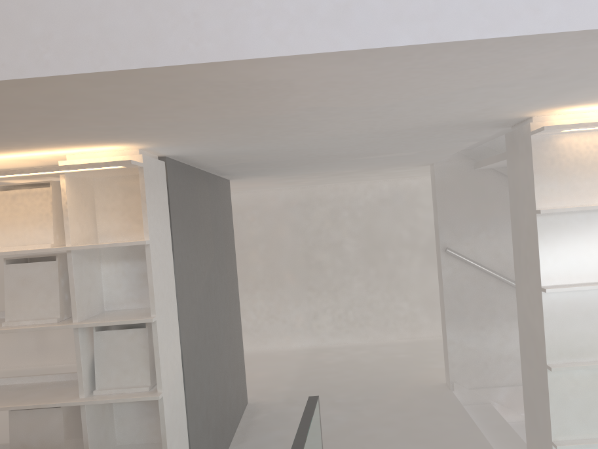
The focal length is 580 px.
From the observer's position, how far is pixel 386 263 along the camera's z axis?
259 inches

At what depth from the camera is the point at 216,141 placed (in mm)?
2492

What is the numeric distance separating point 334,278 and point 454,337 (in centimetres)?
217

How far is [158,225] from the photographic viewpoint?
2643mm

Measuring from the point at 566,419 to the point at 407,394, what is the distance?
2271 millimetres

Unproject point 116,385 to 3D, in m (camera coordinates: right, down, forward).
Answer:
(-0.80, 0.71, 2.58)

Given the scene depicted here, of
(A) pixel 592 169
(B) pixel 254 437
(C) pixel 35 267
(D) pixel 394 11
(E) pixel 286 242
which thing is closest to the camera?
(D) pixel 394 11

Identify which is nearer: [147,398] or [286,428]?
[147,398]

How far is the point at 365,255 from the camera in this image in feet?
21.6

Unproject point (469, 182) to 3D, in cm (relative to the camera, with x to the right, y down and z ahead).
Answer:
(136, -33, 461)

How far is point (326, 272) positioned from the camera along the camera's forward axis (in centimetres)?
662

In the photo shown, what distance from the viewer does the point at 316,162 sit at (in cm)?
376

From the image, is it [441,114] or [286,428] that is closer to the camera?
[441,114]

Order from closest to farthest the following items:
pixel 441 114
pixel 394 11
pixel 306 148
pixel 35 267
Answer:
pixel 394 11 → pixel 441 114 → pixel 35 267 → pixel 306 148

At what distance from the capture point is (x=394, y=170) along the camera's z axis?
5128mm

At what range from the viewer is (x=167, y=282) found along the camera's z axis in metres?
2.71

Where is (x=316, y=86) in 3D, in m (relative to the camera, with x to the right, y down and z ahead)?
(0.05, -0.37, 1.58)

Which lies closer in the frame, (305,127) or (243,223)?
(305,127)

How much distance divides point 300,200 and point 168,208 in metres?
3.85

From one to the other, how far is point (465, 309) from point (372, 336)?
2.13 metres

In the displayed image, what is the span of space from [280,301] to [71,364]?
2.52m

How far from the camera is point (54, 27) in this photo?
1.28m

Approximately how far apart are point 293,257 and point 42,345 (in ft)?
10.1
